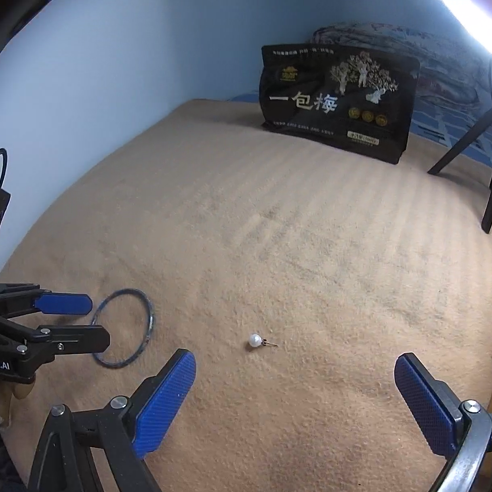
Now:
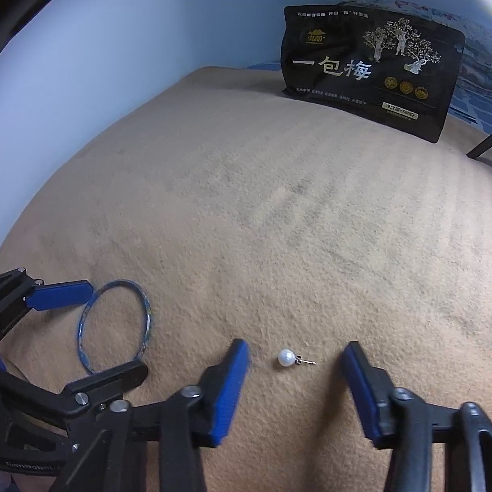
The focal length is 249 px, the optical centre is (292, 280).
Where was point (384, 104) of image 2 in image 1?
[349, 133]
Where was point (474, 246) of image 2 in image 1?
[421, 252]
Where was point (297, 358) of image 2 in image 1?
[263, 340]
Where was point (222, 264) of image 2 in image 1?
[209, 275]
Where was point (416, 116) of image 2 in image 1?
[377, 142]
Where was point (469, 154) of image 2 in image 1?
[430, 170]
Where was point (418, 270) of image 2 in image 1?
[365, 273]
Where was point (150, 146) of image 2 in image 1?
[148, 178]
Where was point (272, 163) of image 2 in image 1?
[249, 194]
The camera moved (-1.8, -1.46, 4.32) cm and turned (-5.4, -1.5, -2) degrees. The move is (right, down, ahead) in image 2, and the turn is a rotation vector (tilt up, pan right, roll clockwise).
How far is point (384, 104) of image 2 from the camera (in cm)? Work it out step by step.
In image 1: (349, 133)
Lens distortion: too large to triangulate
Depth by eye ≈ 23.9 cm
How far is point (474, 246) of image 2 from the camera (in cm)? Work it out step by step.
In image 1: (421, 252)
Lens distortion: too large to triangulate
Depth by eye ≈ 15.7 cm
